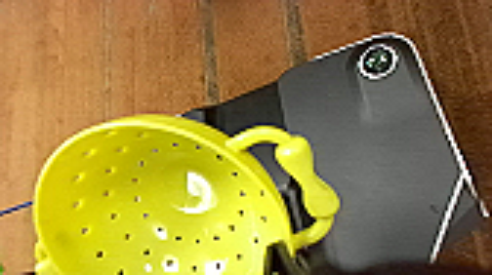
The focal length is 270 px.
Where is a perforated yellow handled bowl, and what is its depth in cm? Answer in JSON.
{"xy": [121, 212], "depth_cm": 16.2}
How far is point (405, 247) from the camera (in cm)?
38.3
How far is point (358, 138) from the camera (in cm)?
43.8
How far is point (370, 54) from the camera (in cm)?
44.6
